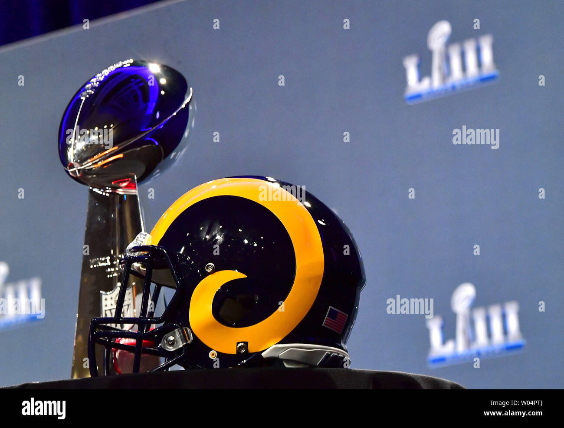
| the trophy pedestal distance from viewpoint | 168 centimeters. |
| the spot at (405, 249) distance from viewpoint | 226 centimeters. |
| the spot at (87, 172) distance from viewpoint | 165 centimeters. |
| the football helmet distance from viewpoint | 143 centimeters. |
